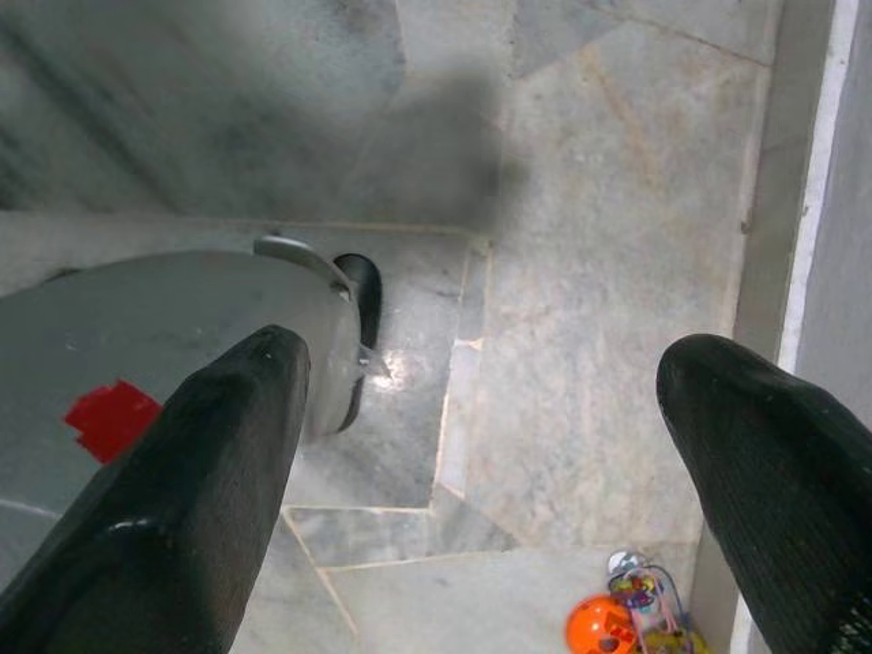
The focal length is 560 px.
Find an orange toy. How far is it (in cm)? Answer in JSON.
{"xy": [600, 624], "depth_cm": 66.0}
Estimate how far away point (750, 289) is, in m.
0.616
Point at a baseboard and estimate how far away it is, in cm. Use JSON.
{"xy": [803, 203], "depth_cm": 54.8}
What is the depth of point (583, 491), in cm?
65.5
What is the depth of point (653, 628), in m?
0.660
